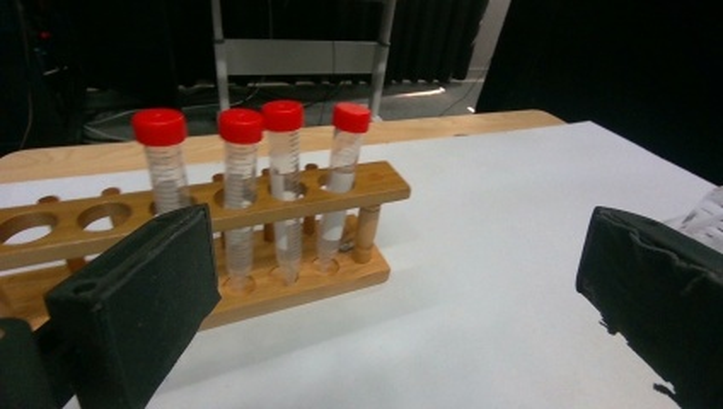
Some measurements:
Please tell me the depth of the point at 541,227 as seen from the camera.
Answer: 36.3 cm or so.
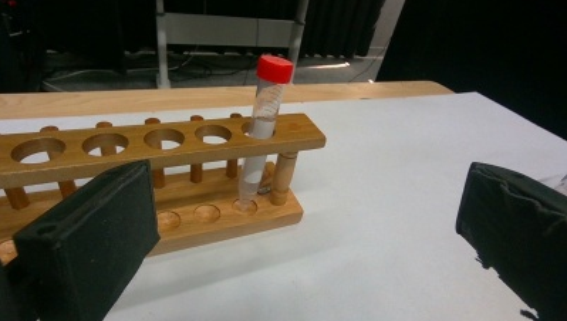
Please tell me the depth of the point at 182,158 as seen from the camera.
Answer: 17.4 cm or so.
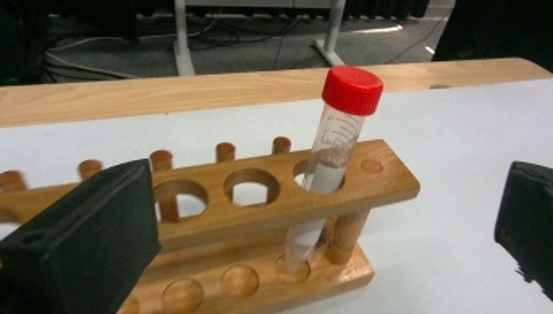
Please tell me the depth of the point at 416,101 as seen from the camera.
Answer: 38.4 cm or so.
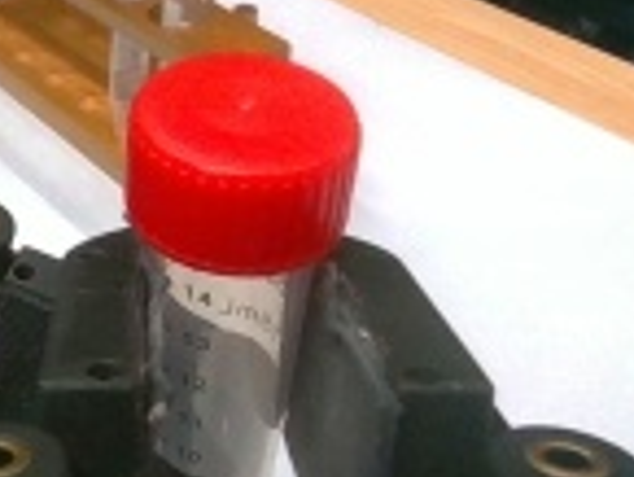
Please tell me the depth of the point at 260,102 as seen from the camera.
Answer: 7.7 cm or so.
